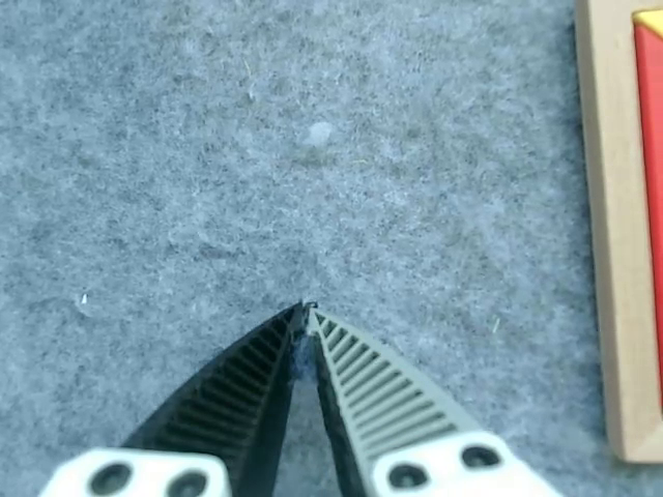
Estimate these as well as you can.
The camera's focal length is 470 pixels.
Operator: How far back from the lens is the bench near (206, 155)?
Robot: Its depth is about 14.0 cm.
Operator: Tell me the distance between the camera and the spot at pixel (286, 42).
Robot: It's roughly 13.8 cm from the lens.
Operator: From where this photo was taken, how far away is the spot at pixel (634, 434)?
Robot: 11.3 cm.
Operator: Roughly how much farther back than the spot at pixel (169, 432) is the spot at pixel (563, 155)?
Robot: 4.4 cm farther.
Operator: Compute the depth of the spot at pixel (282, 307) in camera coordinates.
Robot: Looks like 13.5 cm.
